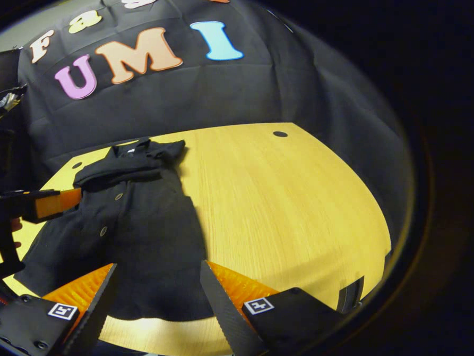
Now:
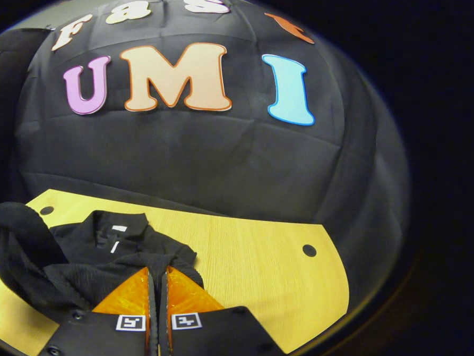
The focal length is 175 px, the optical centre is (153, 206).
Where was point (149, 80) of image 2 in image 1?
[122, 62]
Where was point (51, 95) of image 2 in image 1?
[49, 93]
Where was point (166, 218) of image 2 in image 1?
[163, 138]
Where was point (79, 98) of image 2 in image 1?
[75, 88]
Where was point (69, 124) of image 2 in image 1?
[73, 109]
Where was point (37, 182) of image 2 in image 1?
[59, 162]
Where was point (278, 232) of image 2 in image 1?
[247, 128]
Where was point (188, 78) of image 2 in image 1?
[147, 53]
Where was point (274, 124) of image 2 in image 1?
[215, 63]
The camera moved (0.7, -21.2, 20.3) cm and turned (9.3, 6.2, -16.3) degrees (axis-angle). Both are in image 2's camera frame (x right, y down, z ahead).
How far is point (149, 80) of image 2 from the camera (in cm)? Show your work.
Same point in image 1: (122, 62)
Lens distortion: too large to triangulate
Estimated depth ≈ 43.3 cm
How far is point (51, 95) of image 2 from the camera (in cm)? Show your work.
Same point in image 1: (49, 93)
Lens distortion: too large to triangulate
Estimated depth ≈ 57.6 cm
